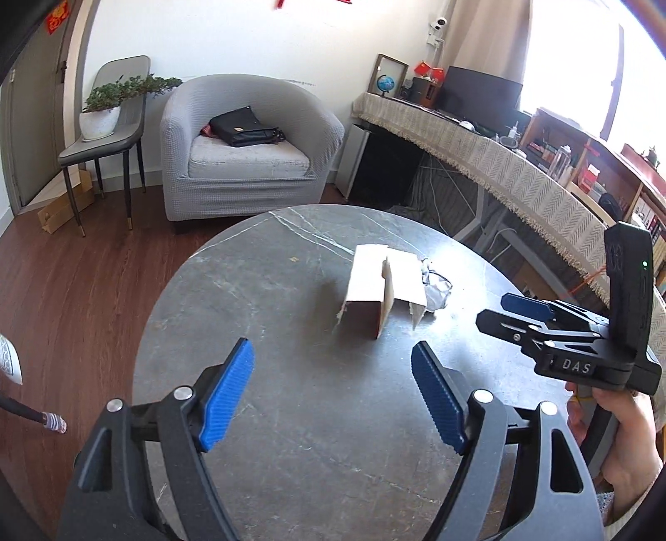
How far does pixel column 363, row 160 lie from the point of view of this shot?
A. 87.1 inches
B. 54.8 inches
Answer:
B.
Please compare pixel column 486, row 376 and pixel column 435, row 153 and say which is nearer to the camera.
A. pixel column 486, row 376
B. pixel column 435, row 153
Answer:
A.
For this photo, is pixel column 501, row 233 or pixel column 310, row 402 closer to the camera?
A. pixel column 310, row 402
B. pixel column 501, row 233
Answer:
A.
Please tell me the depth of pixel column 233, row 165 as seen from the camera.
A. 21.4 inches
B. 31.9 inches
Answer:
B.
camera to pixel column 188, row 135 distance pls
A. 18.3 inches
B. 26.4 inches
Answer:
B.
Tell me how far it is between pixel column 435, row 153 and pixel column 486, row 376.
A. 168.6 inches
B. 40.6 inches
C. 82.7 inches
D. 19.9 inches
Answer:
B.
